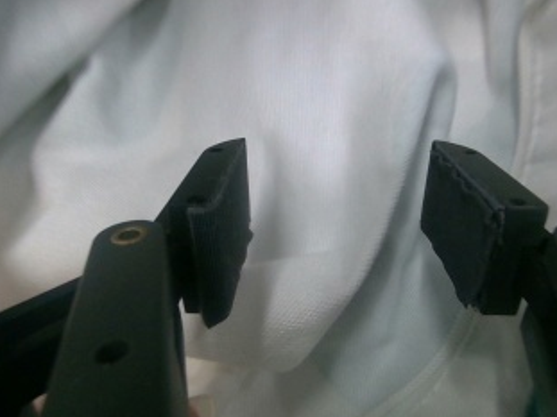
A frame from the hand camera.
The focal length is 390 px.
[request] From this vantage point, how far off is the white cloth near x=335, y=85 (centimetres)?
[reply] 16.4 cm
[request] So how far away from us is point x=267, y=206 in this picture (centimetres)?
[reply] 15.3 cm
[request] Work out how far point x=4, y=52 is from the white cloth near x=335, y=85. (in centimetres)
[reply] 13.1 cm
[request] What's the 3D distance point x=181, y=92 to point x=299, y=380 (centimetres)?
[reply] 12.9 cm
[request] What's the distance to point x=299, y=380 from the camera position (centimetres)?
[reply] 14.1 cm
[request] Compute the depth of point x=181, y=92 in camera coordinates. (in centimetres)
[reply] 17.6 cm
